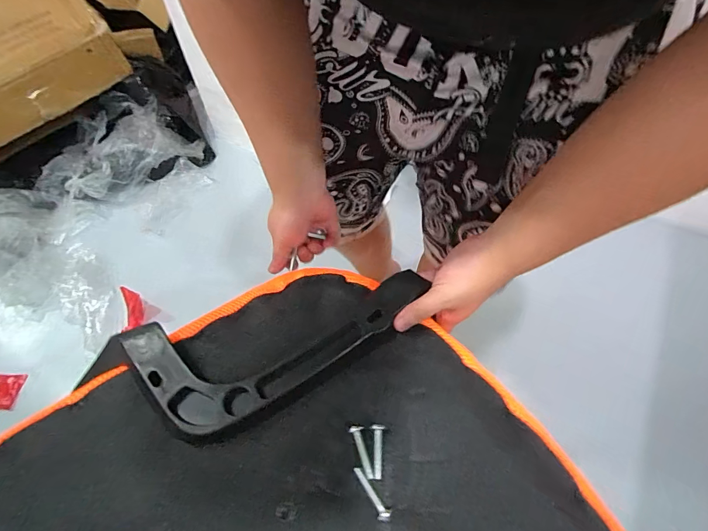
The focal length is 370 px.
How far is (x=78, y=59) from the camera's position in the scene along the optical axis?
3.626 feet

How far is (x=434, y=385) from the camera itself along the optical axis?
0.317m

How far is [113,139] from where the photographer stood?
1127mm

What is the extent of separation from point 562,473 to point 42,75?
1483 mm

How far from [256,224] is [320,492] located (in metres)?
1.074

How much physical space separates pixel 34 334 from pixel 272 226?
94.4 centimetres

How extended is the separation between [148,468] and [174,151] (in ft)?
3.446

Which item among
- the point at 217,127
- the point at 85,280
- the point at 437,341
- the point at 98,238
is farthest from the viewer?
the point at 217,127

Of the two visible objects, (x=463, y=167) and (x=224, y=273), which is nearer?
(x=463, y=167)

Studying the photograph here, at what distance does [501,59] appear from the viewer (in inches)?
12.65

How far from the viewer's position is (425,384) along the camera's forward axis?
31.8 centimetres

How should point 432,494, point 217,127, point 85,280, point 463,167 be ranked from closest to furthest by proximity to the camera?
point 432,494 < point 463,167 < point 85,280 < point 217,127

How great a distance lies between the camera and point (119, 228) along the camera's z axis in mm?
1072

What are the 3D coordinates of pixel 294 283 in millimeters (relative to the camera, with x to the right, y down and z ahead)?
(-60, 18, 379)

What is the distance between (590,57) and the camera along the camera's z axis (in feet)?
0.946

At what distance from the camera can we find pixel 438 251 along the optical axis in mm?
523

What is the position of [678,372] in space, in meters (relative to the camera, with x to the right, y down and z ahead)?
(0.927, 0.304, 1.066)

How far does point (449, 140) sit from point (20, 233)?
1112 millimetres

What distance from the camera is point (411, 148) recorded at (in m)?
0.415

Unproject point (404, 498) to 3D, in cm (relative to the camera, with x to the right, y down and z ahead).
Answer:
(3.7, 17.1, 27.4)

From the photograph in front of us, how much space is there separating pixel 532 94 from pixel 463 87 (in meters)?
0.061

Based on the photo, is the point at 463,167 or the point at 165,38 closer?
the point at 463,167

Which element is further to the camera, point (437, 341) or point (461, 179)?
point (461, 179)
